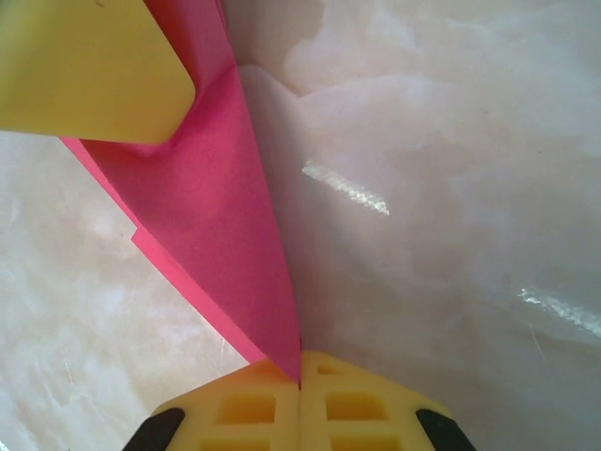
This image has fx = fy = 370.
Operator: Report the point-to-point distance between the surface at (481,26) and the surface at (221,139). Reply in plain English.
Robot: As the crow flies, the surface at (481,26) to the surface at (221,139) is 6.4 centimetres.
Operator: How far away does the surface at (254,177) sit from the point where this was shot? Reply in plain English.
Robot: Measured from the camera, the surface at (254,177) is 8.6 centimetres away.
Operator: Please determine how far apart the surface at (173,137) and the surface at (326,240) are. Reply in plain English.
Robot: The straight-line distance between the surface at (173,137) and the surface at (326,240) is 4.4 centimetres.
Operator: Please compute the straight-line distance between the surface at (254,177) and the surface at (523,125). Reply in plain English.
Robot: Measured in 3D, the distance from the surface at (254,177) to the surface at (523,125) is 6.0 centimetres.
